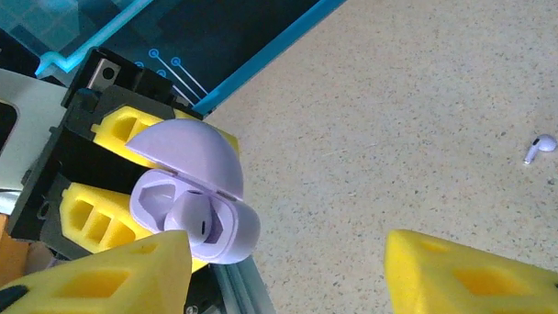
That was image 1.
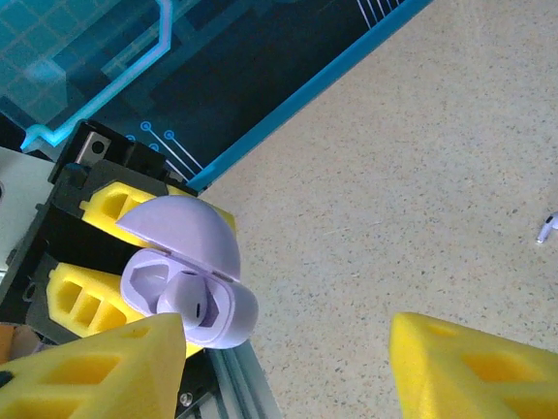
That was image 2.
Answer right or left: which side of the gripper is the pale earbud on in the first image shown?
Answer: right
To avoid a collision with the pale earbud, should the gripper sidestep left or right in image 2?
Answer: left
